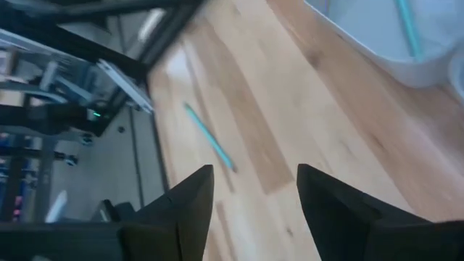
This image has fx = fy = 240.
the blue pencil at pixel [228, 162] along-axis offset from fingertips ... 21.5 cm.
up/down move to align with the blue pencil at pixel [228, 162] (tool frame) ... Down: 10.8 cm.
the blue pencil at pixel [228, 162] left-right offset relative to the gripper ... Left: 1.8 cm.
